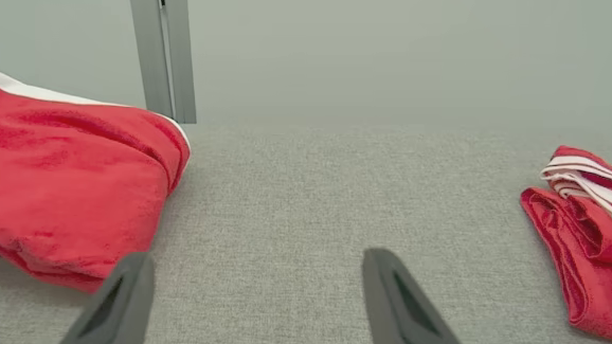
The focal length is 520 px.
(1) Check if pixel column 117, row 184 is closer to camera than pixel column 25, row 55.
Solution: yes
(2) Which one is more distant from the lens: pixel column 397, row 108 or pixel column 380, row 139?
Solution: pixel column 397, row 108
(3) depth from camera for pixel column 365, row 157
Solution: 16.5 in
(4) Is pixel column 53, row 120 more distant from the camera than 20 in?
Solution: no
(5) how far away is pixel column 509, row 17 from the camera in this shot
Solution: 29.1 in
(6) I want to know how far pixel column 380, row 139 is from pixel column 509, row 17.
Solution: 15.0 in
